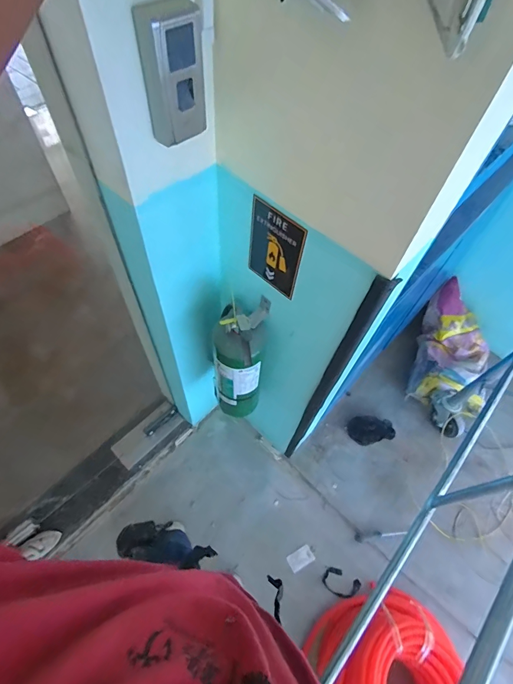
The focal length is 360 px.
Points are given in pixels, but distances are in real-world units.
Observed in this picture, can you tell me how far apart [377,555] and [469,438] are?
58.2 cm

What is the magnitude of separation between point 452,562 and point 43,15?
68.85 inches

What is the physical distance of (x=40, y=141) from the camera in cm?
190.8

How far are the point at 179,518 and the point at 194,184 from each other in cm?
116.9

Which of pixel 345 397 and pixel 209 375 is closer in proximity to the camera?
pixel 209 375

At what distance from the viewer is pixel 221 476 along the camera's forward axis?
1.412 metres

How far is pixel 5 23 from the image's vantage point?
153 mm

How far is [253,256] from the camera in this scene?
2.448ft

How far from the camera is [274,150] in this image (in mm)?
554

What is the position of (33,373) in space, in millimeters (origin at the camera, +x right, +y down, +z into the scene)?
(-1035, 146, 1664)

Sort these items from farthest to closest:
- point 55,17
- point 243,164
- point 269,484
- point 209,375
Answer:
point 269,484 → point 209,375 → point 243,164 → point 55,17

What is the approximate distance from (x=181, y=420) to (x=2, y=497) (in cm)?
90.0

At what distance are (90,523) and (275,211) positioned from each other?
1.268m

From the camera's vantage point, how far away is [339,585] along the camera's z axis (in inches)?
48.57

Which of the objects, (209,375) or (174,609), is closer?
(174,609)

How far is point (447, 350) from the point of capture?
63.16 inches

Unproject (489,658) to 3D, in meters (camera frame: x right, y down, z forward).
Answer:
(0.265, 0.360, 0.409)

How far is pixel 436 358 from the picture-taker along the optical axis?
61.59 inches

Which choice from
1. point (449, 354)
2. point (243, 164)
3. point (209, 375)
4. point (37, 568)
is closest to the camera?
point (37, 568)

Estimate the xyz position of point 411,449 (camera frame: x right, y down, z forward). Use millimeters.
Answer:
(652, 449, 1505)

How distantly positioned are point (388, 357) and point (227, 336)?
1166 millimetres

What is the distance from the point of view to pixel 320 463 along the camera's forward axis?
1.444 meters
